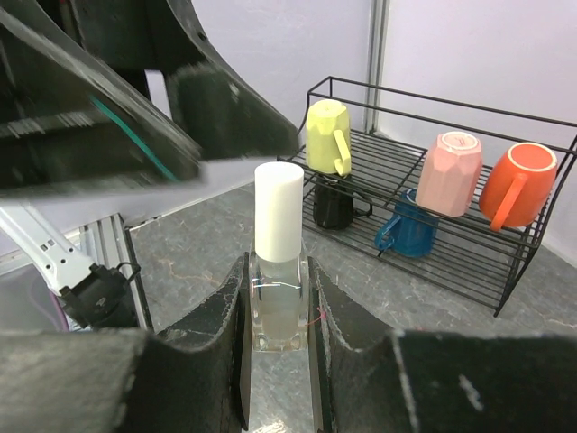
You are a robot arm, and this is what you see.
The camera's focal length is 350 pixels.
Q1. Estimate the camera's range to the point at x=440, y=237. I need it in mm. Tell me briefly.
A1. The point at x=440, y=237 sits 695 mm from the camera.

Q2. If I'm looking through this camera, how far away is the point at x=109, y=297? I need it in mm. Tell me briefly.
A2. The estimated depth of the point at x=109, y=297 from the camera is 527 mm.

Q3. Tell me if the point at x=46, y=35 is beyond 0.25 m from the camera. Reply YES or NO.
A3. NO

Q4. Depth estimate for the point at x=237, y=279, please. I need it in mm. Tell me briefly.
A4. The range from the camera to the point at x=237, y=279 is 117 mm.

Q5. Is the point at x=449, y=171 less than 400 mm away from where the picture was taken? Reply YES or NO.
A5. NO

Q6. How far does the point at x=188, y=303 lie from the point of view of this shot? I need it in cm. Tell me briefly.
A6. From where the picture was taken, the point at x=188, y=303 is about 63.9 cm away.

